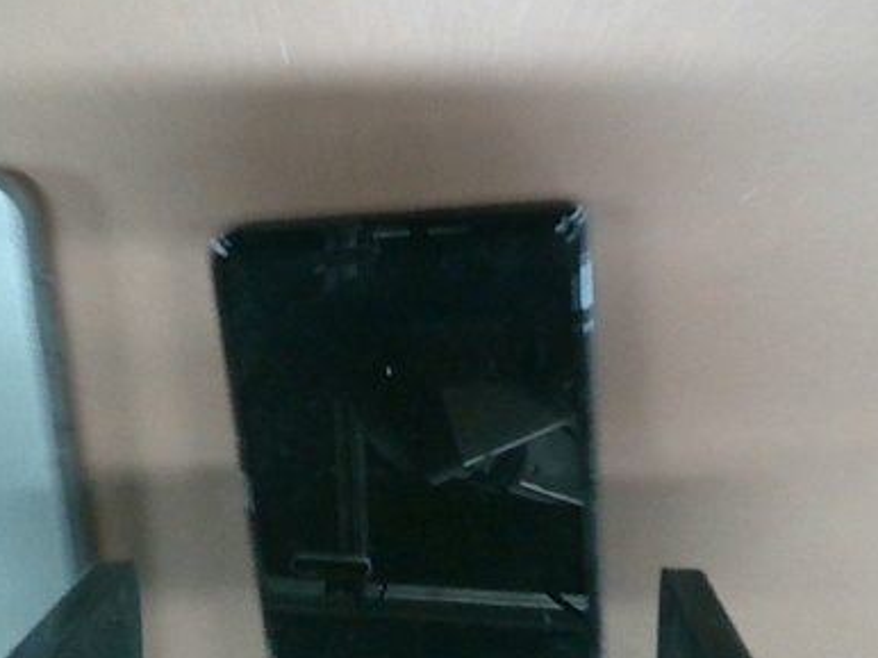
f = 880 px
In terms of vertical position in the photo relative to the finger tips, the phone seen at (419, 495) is further up.
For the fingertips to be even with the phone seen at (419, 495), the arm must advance 0.009 m.
